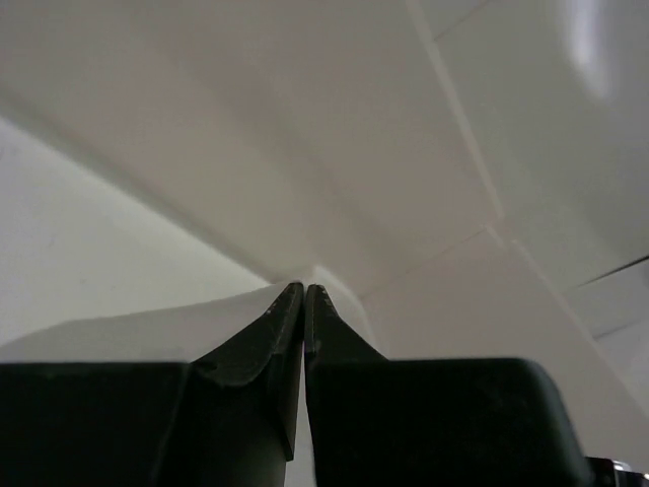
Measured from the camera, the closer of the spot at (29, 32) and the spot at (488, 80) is the spot at (29, 32).
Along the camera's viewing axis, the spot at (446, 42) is 60.7 centimeters out.
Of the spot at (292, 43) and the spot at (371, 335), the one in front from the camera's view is the spot at (292, 43).
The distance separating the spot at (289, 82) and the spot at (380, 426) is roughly 63.2 centimeters.
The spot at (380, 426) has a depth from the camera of 3.1 centimeters.
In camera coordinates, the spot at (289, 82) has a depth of 60.1 centimeters.
